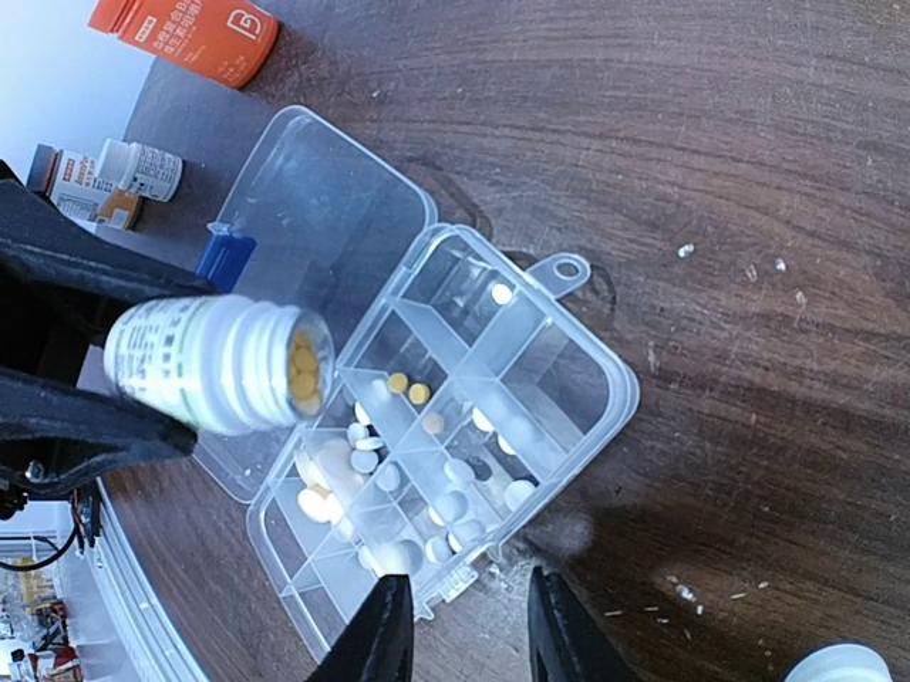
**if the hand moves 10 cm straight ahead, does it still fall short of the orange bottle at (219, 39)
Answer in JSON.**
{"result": true}

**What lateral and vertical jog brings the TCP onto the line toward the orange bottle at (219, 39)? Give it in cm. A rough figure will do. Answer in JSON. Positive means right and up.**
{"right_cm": -14, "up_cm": 15}

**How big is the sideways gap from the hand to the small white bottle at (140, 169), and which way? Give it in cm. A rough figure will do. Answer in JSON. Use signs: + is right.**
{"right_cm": -22}

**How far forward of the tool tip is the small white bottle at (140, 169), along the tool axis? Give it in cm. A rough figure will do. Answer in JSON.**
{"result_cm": 22}

